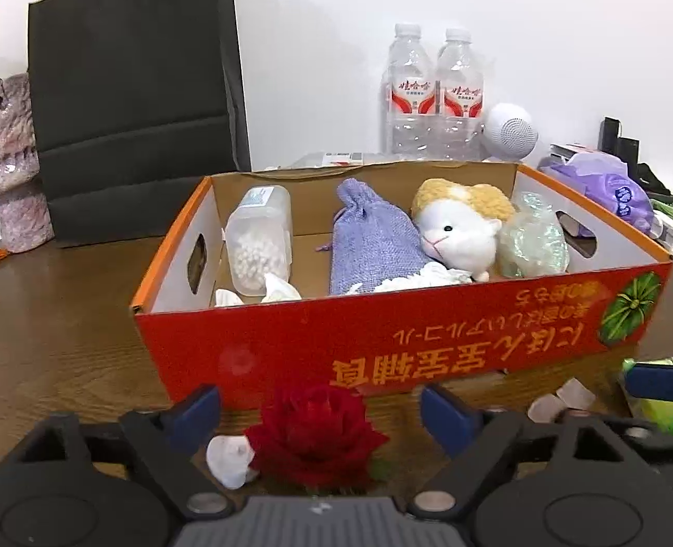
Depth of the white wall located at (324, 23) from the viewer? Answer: 42.4 cm.
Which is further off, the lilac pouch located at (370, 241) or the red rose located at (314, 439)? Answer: The lilac pouch sits farther back.
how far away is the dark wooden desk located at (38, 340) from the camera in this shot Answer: 24.7 cm.
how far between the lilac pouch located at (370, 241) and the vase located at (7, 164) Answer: roughly 45.4 cm
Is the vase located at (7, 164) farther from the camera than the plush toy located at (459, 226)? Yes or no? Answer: yes
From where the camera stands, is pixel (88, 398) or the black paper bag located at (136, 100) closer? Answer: Going with pixel (88, 398).
